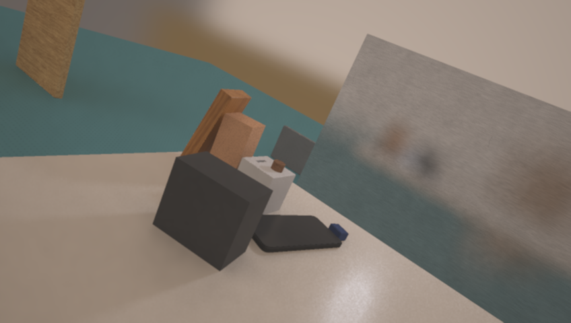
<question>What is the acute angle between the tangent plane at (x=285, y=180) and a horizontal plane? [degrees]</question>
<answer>89</answer>
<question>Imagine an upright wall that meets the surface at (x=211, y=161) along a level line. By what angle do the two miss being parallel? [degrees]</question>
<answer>90</answer>
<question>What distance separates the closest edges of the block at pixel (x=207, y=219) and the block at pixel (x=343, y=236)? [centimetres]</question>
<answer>17.4</answer>
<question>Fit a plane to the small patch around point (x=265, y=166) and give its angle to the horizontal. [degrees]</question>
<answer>0</answer>
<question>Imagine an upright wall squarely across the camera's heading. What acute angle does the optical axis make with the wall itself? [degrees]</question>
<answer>73</answer>
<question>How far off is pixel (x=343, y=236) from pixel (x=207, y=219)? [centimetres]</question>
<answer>24.7</answer>
